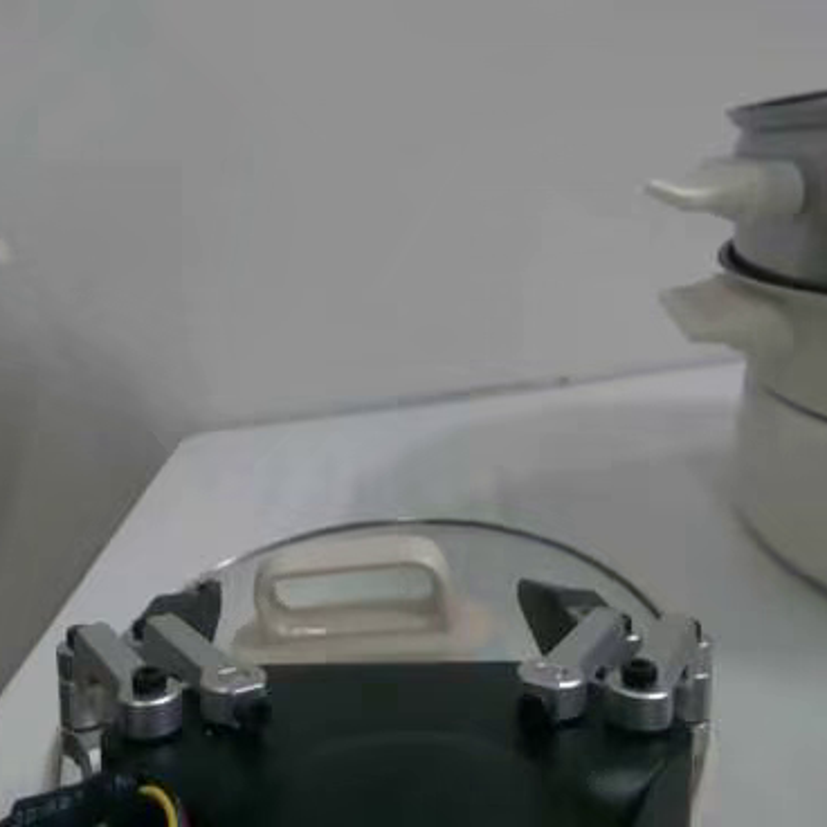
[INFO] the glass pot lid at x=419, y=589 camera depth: 34.2 centimetres
